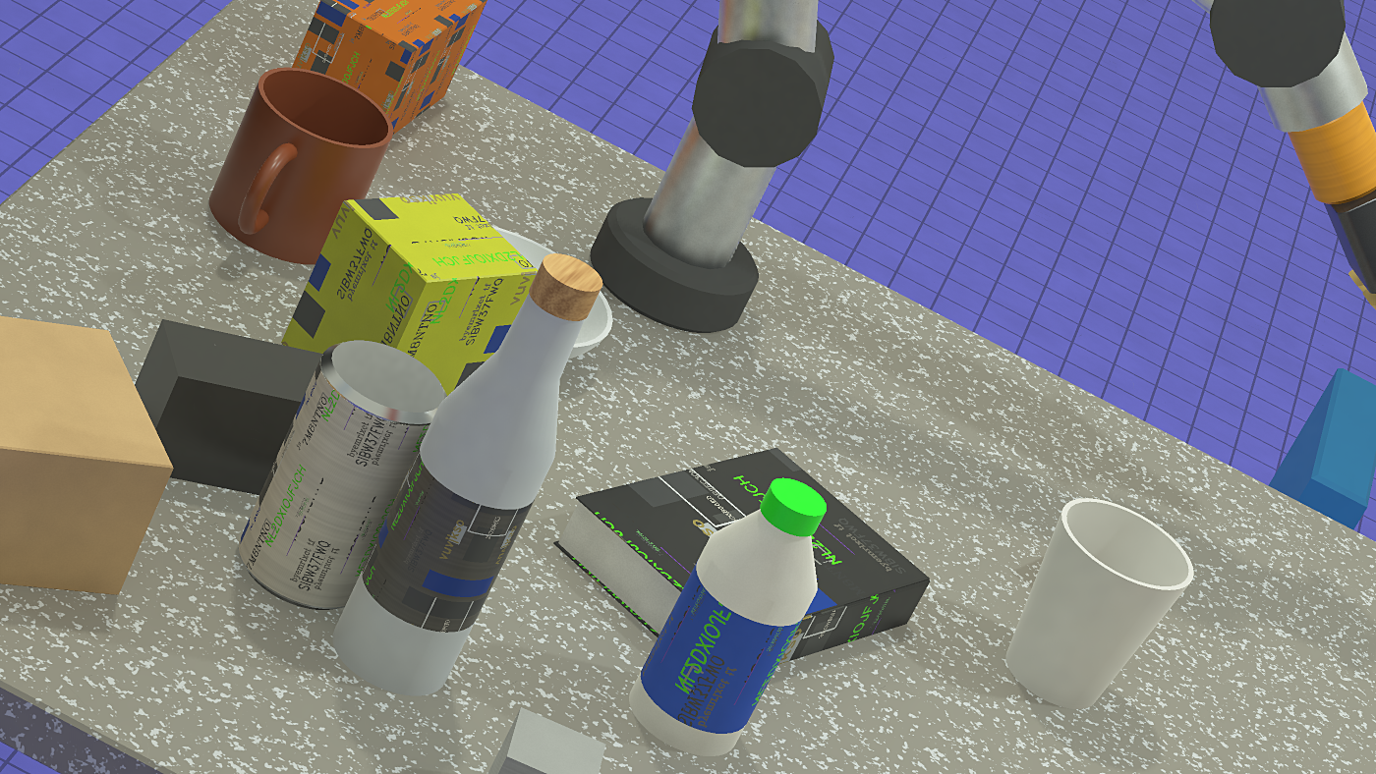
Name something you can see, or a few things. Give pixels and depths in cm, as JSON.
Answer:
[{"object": "cup", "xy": [1094, 601], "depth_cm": 213.9}, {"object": "box", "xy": [414, 284], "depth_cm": 208.3}]

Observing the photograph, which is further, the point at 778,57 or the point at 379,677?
the point at 778,57

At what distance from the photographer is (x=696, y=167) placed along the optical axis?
7.670 ft

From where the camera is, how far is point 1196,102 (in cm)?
489.7

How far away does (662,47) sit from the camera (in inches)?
171.54

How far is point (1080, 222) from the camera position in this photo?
443.6 centimetres

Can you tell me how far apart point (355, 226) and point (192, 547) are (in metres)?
0.235

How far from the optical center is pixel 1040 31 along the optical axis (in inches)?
191.97

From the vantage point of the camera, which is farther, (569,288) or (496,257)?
(496,257)

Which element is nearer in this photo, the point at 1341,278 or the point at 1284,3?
the point at 1284,3

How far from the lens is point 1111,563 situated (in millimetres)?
2205

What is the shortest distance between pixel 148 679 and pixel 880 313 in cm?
76.9

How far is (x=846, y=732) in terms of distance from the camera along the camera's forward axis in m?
2.066

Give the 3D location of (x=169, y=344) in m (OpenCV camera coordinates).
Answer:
(-0.258, -0.021, 1.987)

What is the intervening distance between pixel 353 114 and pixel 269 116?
7.7 cm

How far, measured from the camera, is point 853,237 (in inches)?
163.53

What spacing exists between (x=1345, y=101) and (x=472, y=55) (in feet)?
6.443

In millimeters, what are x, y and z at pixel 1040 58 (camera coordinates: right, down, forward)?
(424, -396, 4802)
